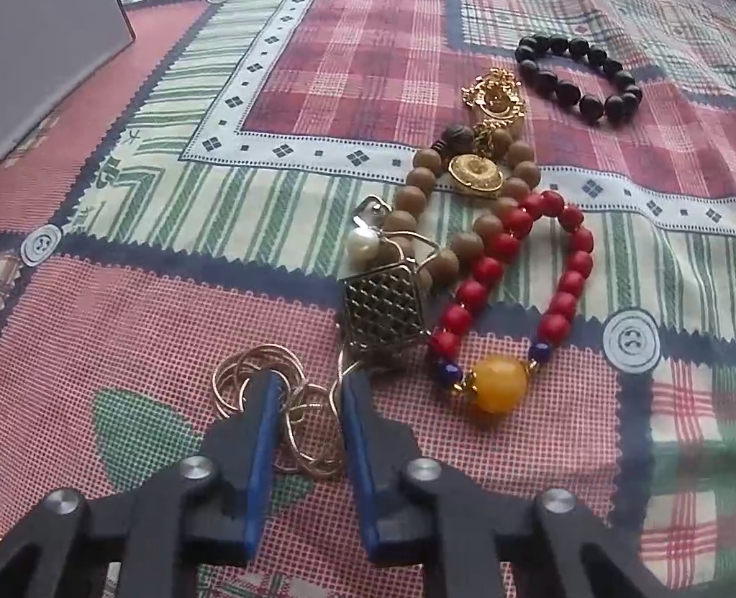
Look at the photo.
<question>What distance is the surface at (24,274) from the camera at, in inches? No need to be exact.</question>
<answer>6</answer>
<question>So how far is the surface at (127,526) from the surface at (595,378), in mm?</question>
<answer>136</answer>
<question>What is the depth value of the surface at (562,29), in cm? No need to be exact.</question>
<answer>23</answer>
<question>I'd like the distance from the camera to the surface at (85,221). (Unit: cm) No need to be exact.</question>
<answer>17</answer>
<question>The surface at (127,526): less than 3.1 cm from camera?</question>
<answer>No.</answer>
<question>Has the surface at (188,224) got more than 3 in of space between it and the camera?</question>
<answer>Yes.</answer>
